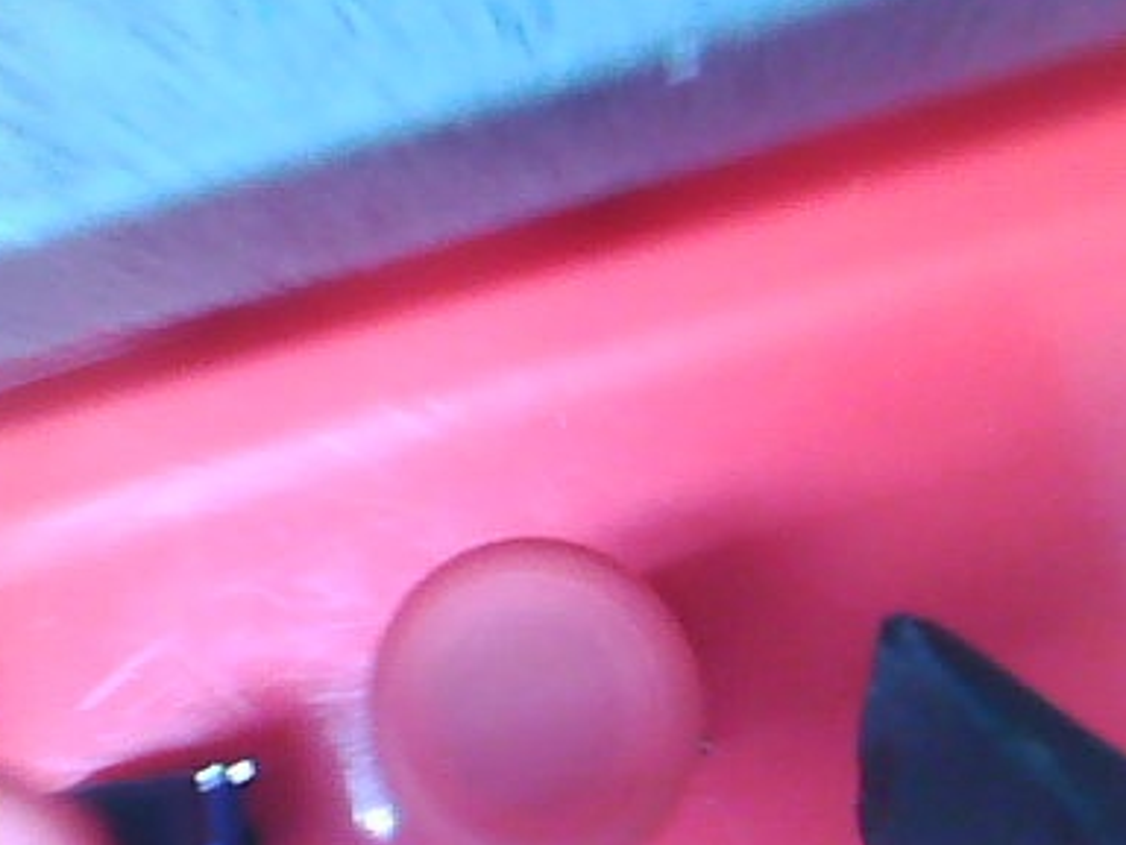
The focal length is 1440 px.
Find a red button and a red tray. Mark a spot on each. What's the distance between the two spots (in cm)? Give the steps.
Red button: pixel (538, 699), depth ≈ 16.4 cm
Red tray: pixel (957, 382), depth ≈ 23.9 cm
Difference in the image plane ≈ 8.3 cm
Depth difference = 23.9 - 16.4 = 7.5 cm
Distance = √(difference in the image plane² + depth difference²) = √(8.3² + 7.5²) = 11.2 cm
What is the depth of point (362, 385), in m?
0.252
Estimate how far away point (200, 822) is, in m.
0.201
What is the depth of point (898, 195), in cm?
24.7
